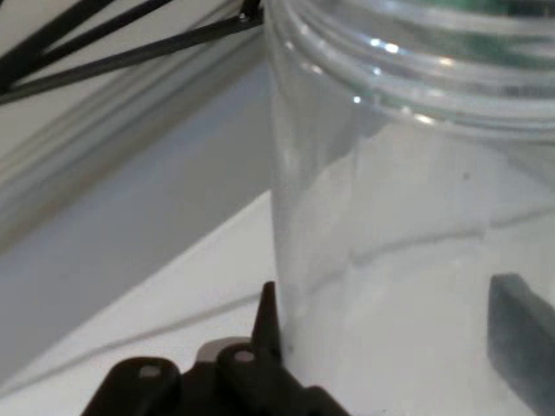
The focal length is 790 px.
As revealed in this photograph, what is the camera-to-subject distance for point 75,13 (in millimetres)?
824

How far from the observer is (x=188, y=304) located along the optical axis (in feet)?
2.766

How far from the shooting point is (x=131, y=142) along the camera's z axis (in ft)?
3.530

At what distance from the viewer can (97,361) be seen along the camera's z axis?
2.777ft

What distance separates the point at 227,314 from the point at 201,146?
28.2 centimetres

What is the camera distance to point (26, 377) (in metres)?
0.884

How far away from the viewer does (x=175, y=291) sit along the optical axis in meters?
0.861

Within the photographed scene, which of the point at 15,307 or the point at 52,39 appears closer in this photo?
the point at 52,39

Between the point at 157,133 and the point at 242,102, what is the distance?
0.129 m

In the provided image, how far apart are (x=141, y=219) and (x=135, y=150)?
0.454 feet

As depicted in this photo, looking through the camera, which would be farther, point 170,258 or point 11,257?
point 11,257

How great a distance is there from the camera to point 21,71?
0.825 m

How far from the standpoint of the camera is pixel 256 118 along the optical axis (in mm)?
999

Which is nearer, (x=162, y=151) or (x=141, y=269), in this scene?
(x=141, y=269)

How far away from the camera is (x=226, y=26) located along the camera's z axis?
780 millimetres

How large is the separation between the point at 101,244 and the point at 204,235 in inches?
6.10

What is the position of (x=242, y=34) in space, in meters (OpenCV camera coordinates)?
(-0.049, -0.240, 1.082)

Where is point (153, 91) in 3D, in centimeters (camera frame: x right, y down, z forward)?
(-17.0, -15.9, 107.0)

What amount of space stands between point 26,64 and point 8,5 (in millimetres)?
1020

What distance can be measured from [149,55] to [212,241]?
0.748 ft

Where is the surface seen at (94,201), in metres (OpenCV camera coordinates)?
(-0.243, -0.009, 1.044)
